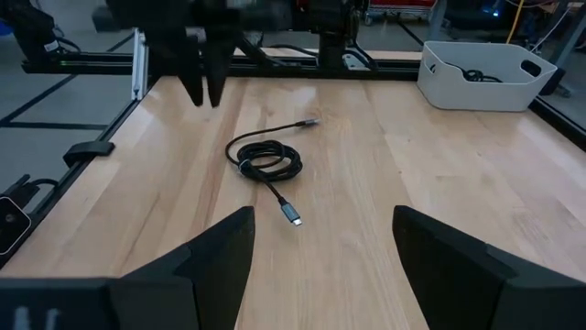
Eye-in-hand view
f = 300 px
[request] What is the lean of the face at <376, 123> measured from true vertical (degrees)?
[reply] 90 degrees.
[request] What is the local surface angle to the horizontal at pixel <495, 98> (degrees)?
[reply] 86 degrees.
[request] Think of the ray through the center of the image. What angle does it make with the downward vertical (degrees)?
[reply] 50 degrees.
